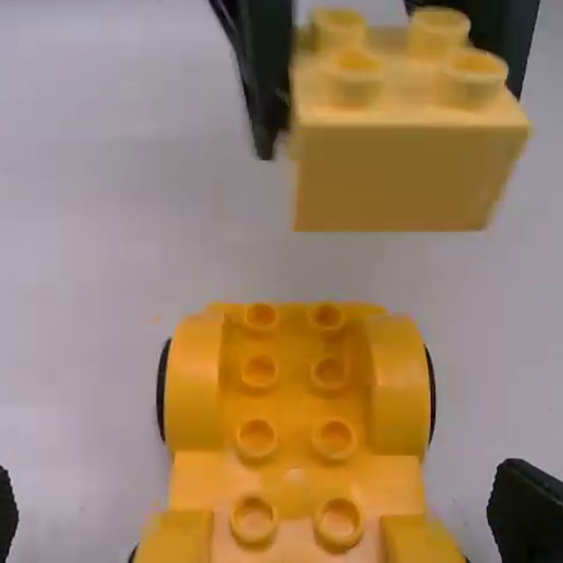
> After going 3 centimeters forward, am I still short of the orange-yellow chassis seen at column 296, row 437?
no
